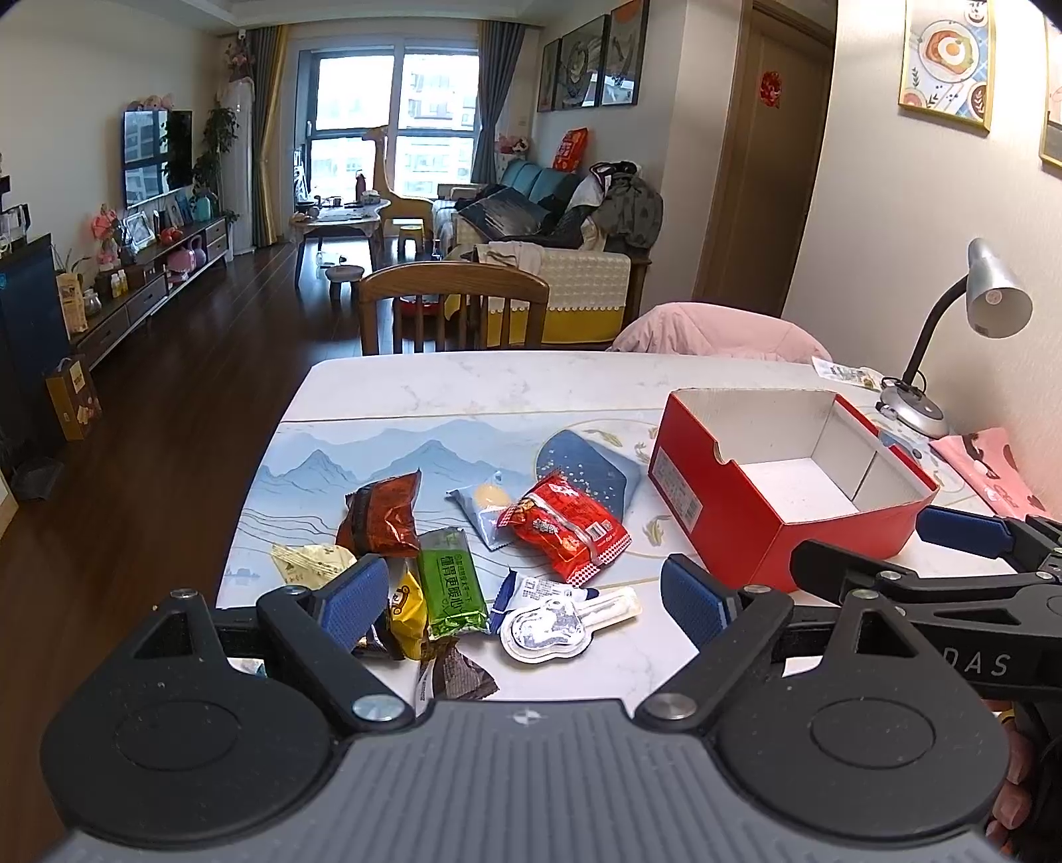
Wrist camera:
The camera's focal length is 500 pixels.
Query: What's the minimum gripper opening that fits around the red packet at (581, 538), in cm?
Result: 9.9 centimeters
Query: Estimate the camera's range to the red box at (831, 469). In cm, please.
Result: 58.8 centimeters
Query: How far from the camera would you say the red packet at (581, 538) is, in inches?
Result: 17.0 inches
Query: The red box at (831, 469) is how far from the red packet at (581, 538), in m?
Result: 0.403 meters
